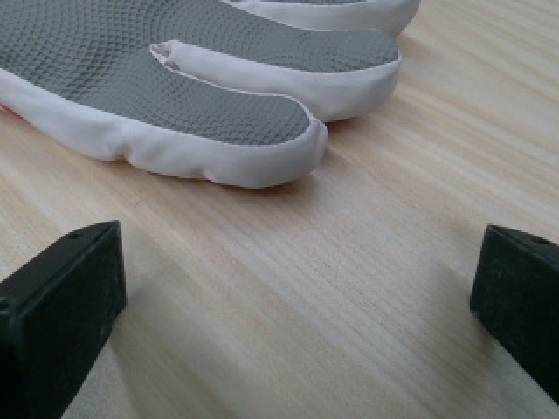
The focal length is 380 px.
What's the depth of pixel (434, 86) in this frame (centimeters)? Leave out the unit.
13.9

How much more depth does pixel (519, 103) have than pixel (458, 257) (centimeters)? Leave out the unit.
2.9

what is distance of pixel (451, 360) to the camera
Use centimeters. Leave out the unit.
9.5

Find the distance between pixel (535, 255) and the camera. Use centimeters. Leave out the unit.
7.3

